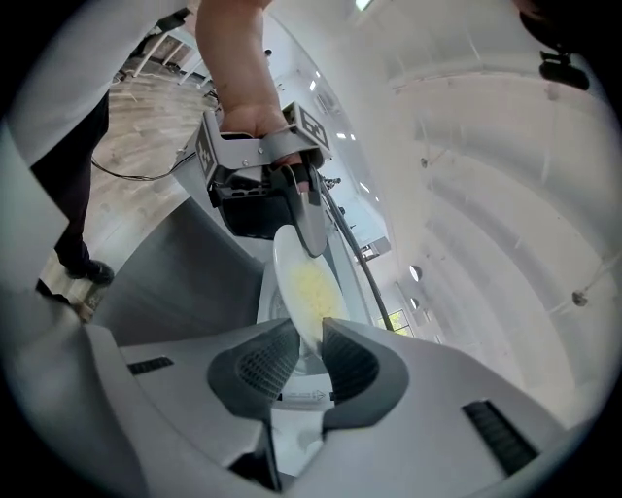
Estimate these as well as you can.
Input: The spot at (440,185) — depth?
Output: 2871 millimeters
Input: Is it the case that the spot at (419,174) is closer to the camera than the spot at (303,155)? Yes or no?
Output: no
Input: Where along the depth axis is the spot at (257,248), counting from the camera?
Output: 387 millimeters
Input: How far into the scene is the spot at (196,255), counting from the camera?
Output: 273 millimeters
